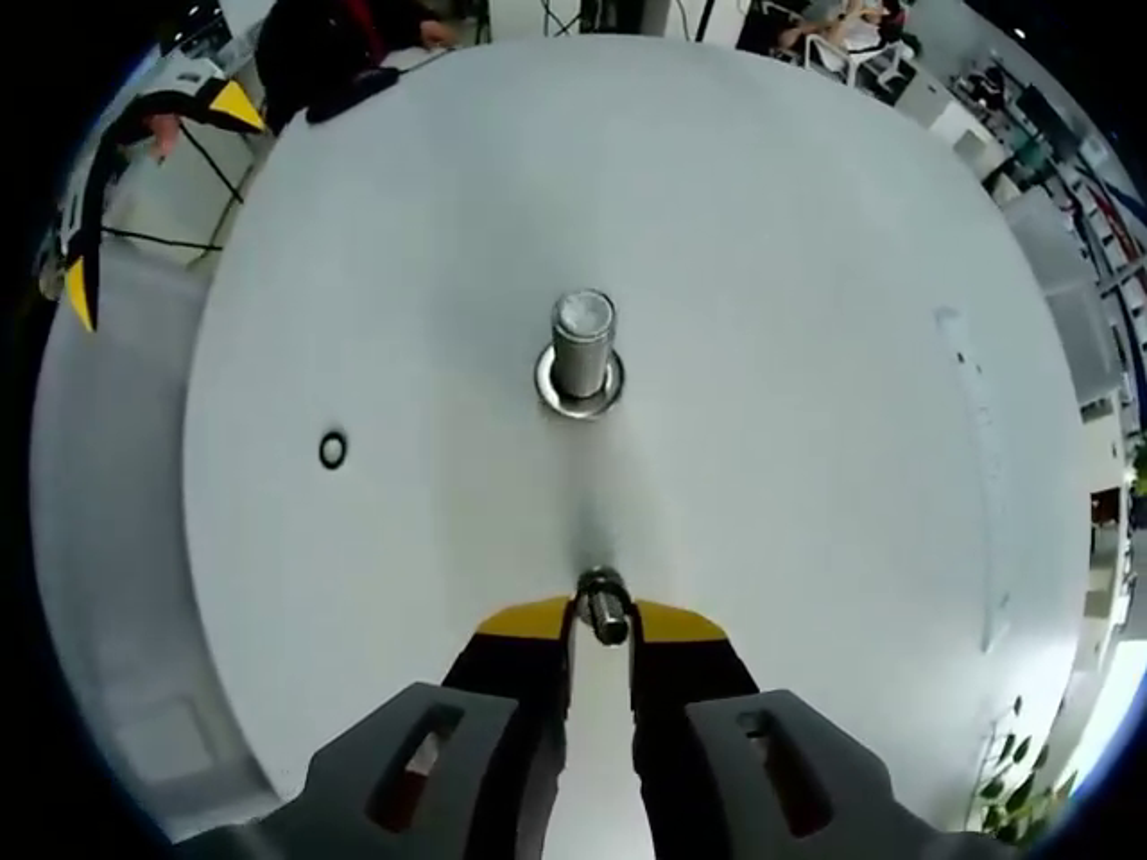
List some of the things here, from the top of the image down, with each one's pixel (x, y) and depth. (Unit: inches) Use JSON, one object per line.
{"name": "silver metal cylinder", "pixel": [583, 321], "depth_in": 4.0}
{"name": "metal flange ring", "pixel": [603, 400], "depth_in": 5.8}

